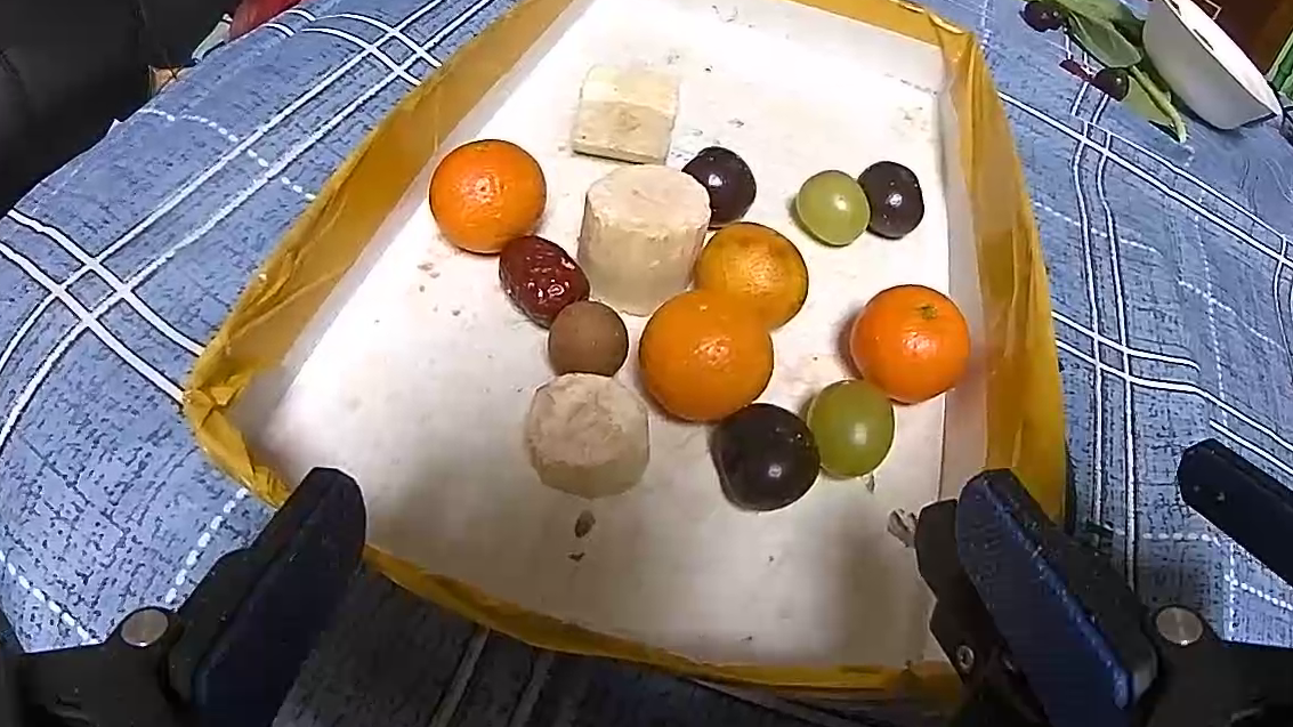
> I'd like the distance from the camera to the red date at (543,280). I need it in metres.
0.190 metres
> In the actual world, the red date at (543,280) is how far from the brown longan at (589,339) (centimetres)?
2.4 centimetres
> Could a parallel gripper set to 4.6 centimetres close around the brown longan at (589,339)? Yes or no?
yes
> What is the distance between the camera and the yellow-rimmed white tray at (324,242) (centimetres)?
16.9 centimetres
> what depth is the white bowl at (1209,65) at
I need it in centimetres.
37.0 centimetres
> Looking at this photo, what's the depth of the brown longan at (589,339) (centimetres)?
17.7 centimetres
